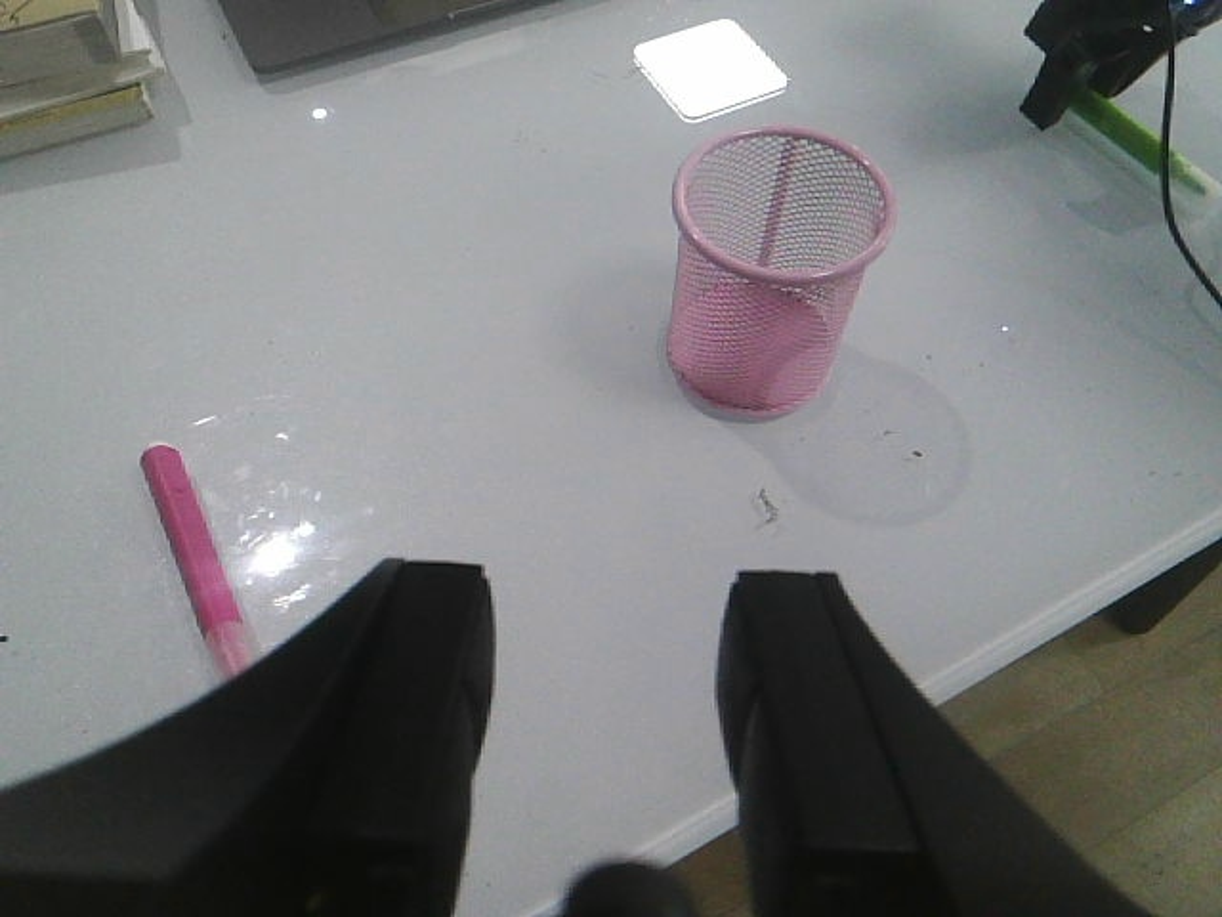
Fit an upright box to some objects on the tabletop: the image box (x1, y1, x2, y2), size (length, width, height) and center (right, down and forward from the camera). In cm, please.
- pink mesh pen holder: [668, 126, 894, 416], [8.4, 8.4, 10.2], [6.8, -7.8, 41.3] cm

